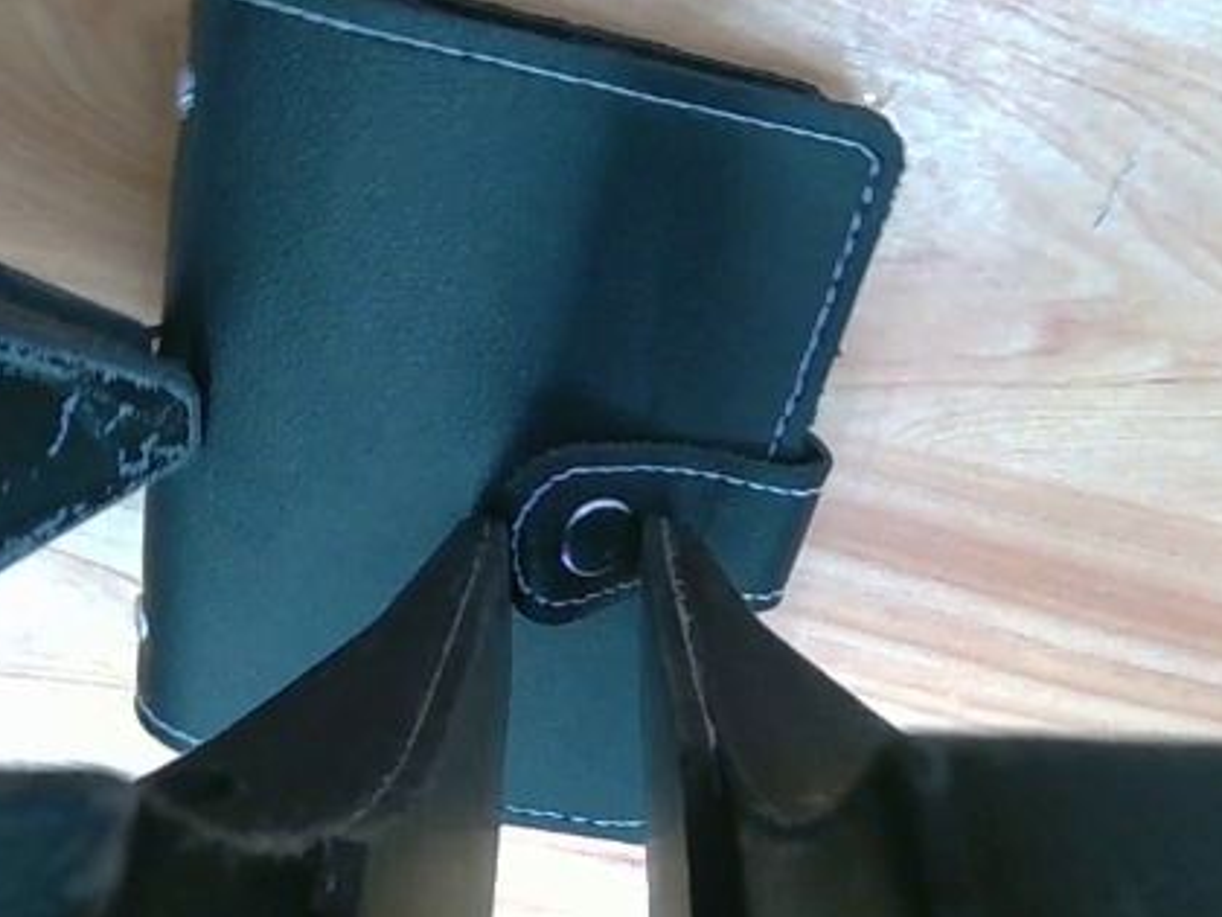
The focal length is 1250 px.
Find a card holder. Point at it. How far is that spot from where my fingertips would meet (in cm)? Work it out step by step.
Where the fingertips would meet: pixel (519, 561), depth ≈ 14.9 cm
Card holder: pixel (525, 219), depth ≈ 13.8 cm
Forward = object depth - fingertip depth = 13.8 - 14.9 = -1.1 cm
Right of the fingertips ≈ 0.1 cm
Down from the fingertips ≈ -3.9 cm
Distance = √(forward² + right² + down²) = √((-1.1)² + 0.1² + (-3.9)²) = 4.1 cm
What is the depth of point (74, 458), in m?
0.13
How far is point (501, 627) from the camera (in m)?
0.14
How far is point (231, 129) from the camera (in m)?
0.14
